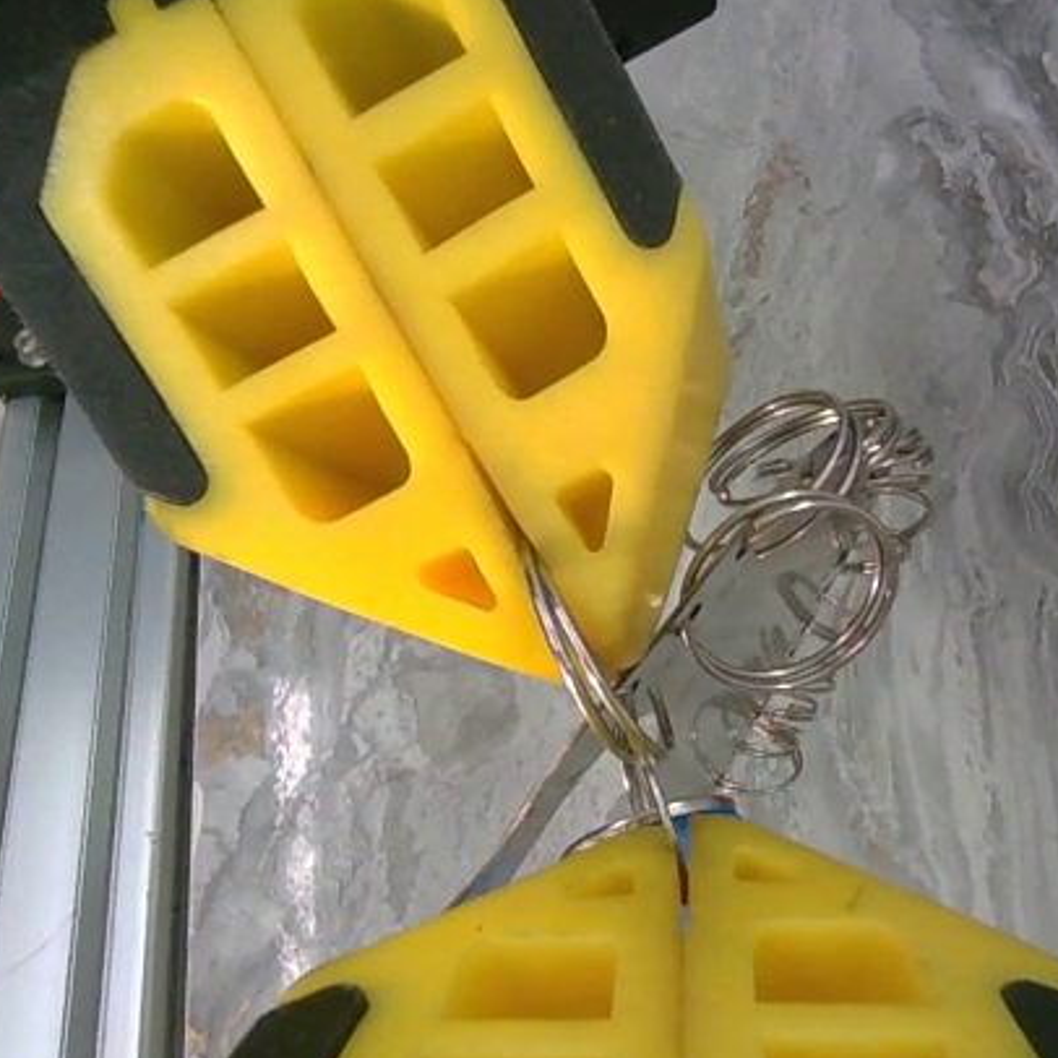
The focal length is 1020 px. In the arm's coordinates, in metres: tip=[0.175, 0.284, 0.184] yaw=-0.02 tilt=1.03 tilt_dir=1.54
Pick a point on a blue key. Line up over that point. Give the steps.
Blue key: at (686, 832)
Going straight down, the gripper lands at: (683, 1051)
Offset right in the image ≈ 0.000 m
Offset up in the image ≈ 0.002 m
Image right, in the arm's axes = (cos(yaw), sin(yaw)) = (cos(-0.02), sin(-0.02)) = (1.000, -0.020)
Image up, in the arm's axes = (-sin(yaw), cos(yaw)) = (0.020, 1.000)
Move = offset right × image right + offset up × image up = 0.000 × (1.000, -0.020) + 0.002 × (0.020, 1.000) = (0.000, 0.002) m
New position = tip + move = (0.175, 0.284) + (0.000, 0.002) = (0.175, 0.286) m
Distance to move = √(0.000² + 0.002²) = 0.002 m
Already lined up (within 0.02 m)? 0.002 < 0.02, so yes
